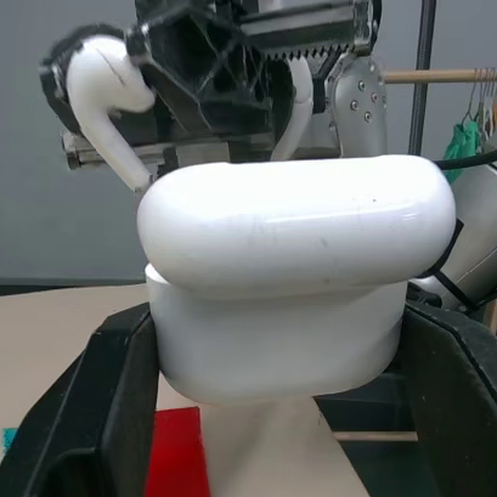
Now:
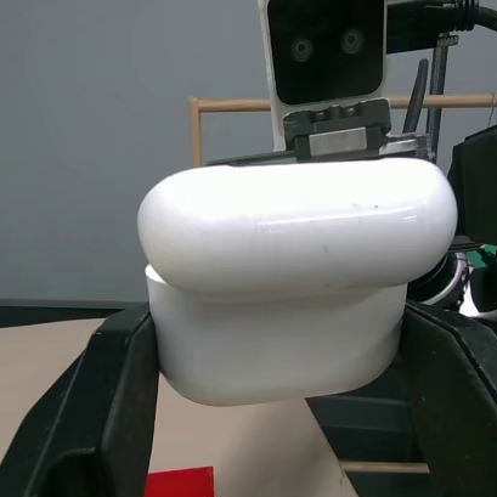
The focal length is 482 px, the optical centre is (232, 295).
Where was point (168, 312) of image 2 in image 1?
on the gripper
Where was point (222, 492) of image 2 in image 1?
[209, 434]
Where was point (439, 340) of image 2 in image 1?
on the gripper
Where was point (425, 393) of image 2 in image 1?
on the gripper
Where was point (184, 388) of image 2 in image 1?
on the gripper
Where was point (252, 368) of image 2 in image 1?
moved
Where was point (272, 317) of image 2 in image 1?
moved
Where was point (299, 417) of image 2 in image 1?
hidden
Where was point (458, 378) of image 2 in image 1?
on the gripper
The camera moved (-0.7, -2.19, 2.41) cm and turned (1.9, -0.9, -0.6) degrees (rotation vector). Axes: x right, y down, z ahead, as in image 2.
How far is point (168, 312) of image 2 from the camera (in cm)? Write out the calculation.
Match in image 1: it moves with the camera, so can't triangulate
Depth by eye ≈ 8.9 cm
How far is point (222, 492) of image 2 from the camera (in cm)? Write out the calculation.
Match in image 1: (209, 434)
Lens distortion: small
With the camera's turn undone = (209, 434) rotated by (-1.9, 0.9, 0.6) degrees = (215, 451)
Parallax in y = 451 - 492 = -41 px
Pixels from centre = 451 - 295 = 156 px
Depth = (focal length · move down - pixels from centre · move ahead) / parallax = (482 · (-2.19) - 156 · 2.41) / (-41) = (-1055.58 - 375.96) / (-41) = -1431.54 / (-41) = 34.9 cm
